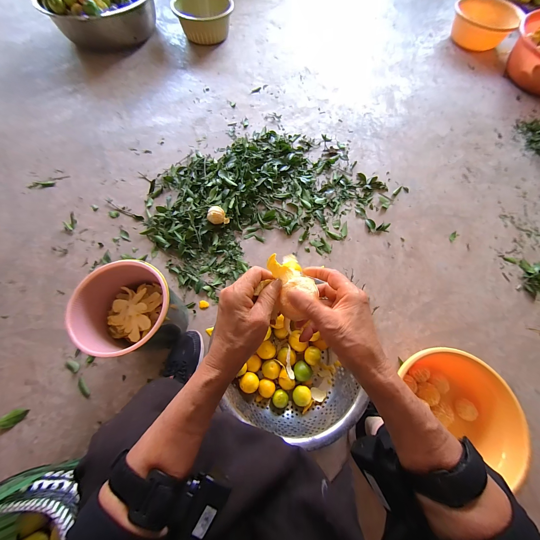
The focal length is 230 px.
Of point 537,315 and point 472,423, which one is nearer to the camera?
point 472,423

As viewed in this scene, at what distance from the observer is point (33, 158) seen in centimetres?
100.7

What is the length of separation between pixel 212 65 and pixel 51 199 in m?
1.033

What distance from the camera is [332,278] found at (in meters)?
0.281

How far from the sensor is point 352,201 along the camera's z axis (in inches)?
36.63

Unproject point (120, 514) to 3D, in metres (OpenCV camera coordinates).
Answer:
(-0.127, 0.209, 0.199)

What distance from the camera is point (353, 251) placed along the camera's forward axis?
0.856 meters

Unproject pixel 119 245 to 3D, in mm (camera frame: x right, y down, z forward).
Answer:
(-552, -90, 855)

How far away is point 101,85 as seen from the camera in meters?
1.165

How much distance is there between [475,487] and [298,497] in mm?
242

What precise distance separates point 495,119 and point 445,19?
34.35 inches

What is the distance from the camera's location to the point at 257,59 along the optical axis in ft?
4.191

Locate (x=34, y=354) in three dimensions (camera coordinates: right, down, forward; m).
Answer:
(-0.695, 0.250, 0.690)

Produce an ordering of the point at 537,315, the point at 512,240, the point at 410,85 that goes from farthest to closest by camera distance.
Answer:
the point at 410,85
the point at 512,240
the point at 537,315

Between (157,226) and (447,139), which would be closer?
(157,226)

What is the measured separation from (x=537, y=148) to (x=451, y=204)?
1.899 ft

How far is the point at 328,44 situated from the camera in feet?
4.284

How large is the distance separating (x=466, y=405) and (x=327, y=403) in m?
0.384

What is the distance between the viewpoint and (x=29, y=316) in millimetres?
754

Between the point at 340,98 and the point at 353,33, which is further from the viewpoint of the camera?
the point at 353,33

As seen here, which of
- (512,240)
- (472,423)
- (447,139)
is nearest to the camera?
(472,423)

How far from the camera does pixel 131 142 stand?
1.031 m

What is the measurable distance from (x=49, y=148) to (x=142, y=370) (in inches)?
42.62
